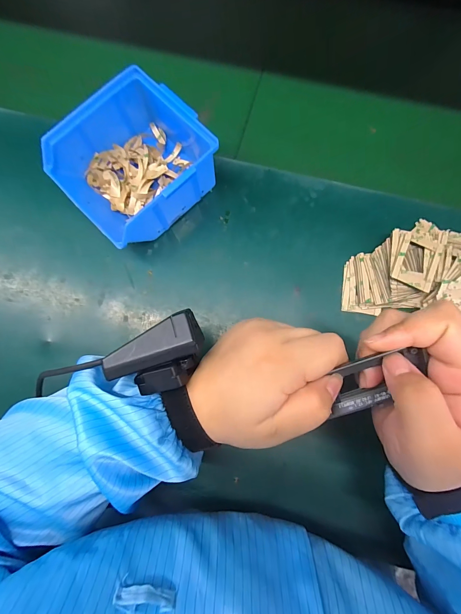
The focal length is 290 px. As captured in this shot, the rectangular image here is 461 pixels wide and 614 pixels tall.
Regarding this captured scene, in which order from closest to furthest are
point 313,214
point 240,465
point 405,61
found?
point 240,465
point 313,214
point 405,61

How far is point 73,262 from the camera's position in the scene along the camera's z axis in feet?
1.022

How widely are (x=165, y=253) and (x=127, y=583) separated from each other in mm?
263

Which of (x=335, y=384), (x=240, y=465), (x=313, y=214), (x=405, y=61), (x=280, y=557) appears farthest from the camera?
(x=405, y=61)

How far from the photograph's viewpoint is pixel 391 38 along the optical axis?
16.54 inches

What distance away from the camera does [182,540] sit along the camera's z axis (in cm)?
19.2

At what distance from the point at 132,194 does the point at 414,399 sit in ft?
0.991

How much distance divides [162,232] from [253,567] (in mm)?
289

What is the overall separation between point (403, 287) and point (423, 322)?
14.4 cm

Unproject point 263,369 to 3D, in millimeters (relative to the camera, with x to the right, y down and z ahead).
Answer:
(20, 37, 169)

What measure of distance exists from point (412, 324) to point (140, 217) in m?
0.226

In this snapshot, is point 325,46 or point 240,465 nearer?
point 240,465

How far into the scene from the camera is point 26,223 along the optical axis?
0.319 meters

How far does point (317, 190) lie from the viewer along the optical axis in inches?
12.50

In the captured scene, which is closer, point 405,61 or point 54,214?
point 54,214

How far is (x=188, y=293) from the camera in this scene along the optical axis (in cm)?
30.2

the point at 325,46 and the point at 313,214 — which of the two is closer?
the point at 313,214

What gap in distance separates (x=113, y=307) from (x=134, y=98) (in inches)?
8.37

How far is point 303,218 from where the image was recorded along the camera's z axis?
311mm

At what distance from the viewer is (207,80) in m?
0.362

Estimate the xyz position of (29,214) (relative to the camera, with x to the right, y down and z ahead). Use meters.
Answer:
(-0.225, -0.104, 0.320)

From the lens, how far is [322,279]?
0.298 metres

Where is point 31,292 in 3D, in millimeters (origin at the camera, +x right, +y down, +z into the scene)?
(-211, -16, 301)
